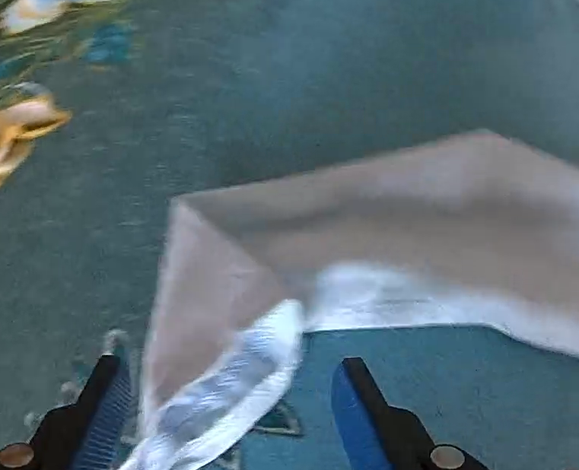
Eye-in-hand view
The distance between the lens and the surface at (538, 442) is 127 mm.
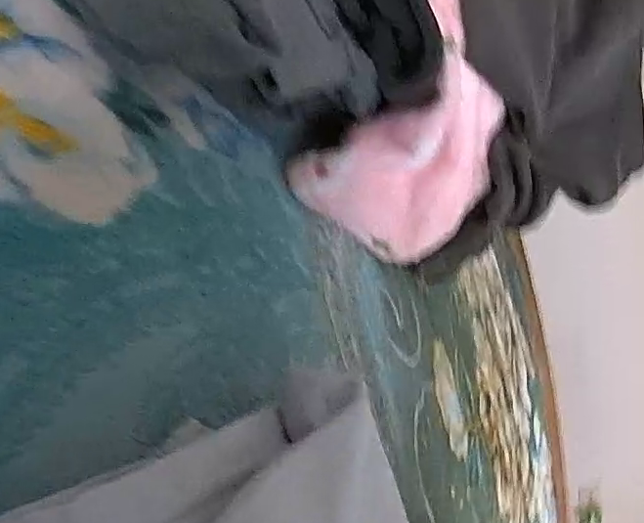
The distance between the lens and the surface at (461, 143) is 355 mm.
